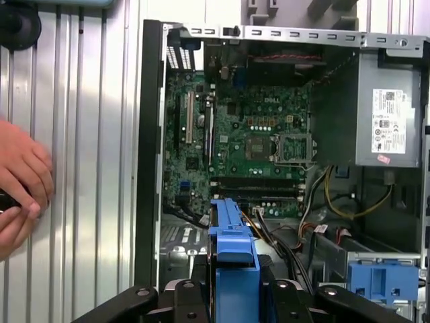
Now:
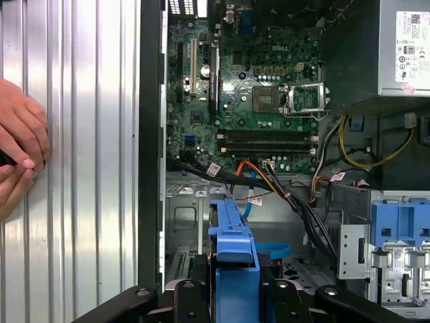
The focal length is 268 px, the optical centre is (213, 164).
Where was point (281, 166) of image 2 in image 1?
[270, 211]
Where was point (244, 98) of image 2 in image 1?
[237, 147]
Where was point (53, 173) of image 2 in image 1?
[56, 212]
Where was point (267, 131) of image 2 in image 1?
[258, 178]
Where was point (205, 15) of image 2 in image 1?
[202, 68]
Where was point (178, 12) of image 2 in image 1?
[176, 67]
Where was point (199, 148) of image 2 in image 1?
[193, 193]
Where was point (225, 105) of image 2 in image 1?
[219, 154]
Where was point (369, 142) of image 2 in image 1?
[354, 188]
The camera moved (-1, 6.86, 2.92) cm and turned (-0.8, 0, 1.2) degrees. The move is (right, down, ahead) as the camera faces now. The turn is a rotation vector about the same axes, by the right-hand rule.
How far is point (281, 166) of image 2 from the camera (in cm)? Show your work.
Match in image 1: (270, 211)
Lens distortion: small
Without the rotation = (270, 211) rotated by (0.8, 0, -1.2) degrees = (271, 206)
Parallax in y = 206 − 166 = 40 px
Pixels from centre = 206 − 164 = 42 px
Depth = (focal length × move down − pixels from centre × move ahead) ÷ parallax = (268 × 6.86 − 42 × 2.92) ÷ 40 = (1838.48 − 122.64) ÷ 40 = 1715.84 ÷ 40 = 42.9 cm
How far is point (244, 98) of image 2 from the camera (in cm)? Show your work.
Match in image 1: (237, 147)
Lens distortion: small
Without the rotation = (237, 147) rotated by (0.8, 0, -1.2) degrees = (237, 143)
Parallax in y = 143 − 98 = 45 px
Pixels from centre = 143 − 164 = -21 px
Depth = (focal length × move down − pixels from centre × move ahead) ÷ parallax = (268 × 6.86 − (-21) × 2.92) ÷ 45 = (1838.48 − (-61.32)) ÷ 45 = 1899.8 ÷ 45 = 42.2 cm
